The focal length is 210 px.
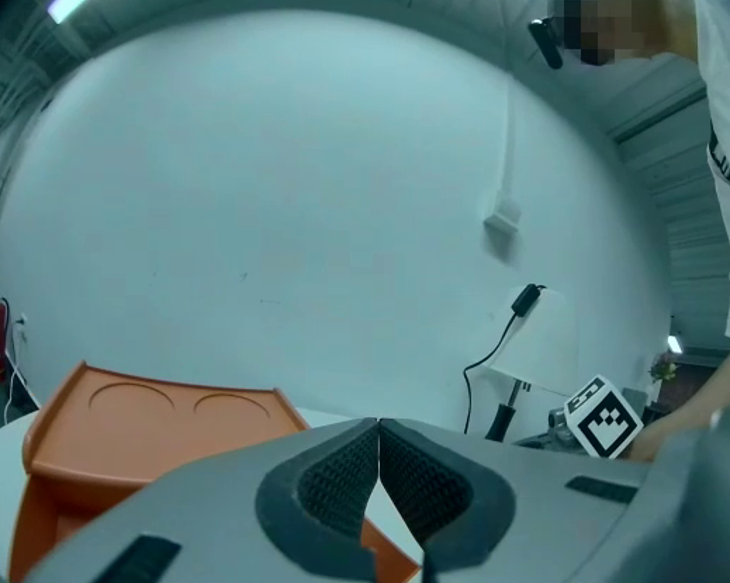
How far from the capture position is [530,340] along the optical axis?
0.29 metres

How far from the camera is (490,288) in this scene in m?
0.49

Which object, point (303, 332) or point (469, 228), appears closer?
point (303, 332)

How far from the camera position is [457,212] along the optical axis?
0.50 metres

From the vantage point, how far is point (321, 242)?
454mm

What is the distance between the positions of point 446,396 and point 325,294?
36.8cm

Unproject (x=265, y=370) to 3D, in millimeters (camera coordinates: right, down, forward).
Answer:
(-214, 163, 411)

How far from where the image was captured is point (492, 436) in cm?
32.6

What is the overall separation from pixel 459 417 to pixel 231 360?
1.809ft

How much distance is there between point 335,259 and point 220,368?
0.35 meters

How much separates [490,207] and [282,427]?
2.052 feet

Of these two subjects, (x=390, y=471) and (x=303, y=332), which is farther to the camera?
(x=303, y=332)

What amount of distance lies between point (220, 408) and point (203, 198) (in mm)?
493

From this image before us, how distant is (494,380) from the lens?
0.46 metres

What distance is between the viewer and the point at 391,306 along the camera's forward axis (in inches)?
17.91

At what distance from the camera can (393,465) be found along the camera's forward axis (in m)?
0.08

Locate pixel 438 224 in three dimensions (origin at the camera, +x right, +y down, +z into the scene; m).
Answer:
(0.173, -0.164, 0.487)

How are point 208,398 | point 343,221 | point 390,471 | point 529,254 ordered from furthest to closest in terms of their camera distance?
point 529,254 → point 343,221 → point 208,398 → point 390,471

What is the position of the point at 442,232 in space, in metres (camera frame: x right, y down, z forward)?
(0.183, -0.144, 0.486)

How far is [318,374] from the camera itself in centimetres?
42.2

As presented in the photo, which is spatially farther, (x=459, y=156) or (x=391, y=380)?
(x=459, y=156)

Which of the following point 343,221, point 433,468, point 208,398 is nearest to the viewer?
point 433,468

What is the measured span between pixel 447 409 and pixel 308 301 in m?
0.41
